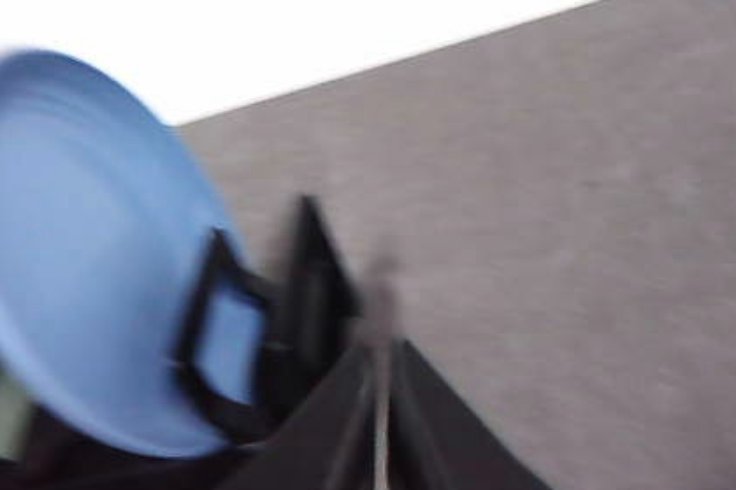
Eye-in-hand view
Q: Tell me the gap between the fingertips and the blue plate at (83, 267).
A: Roughly 27.4 centimetres
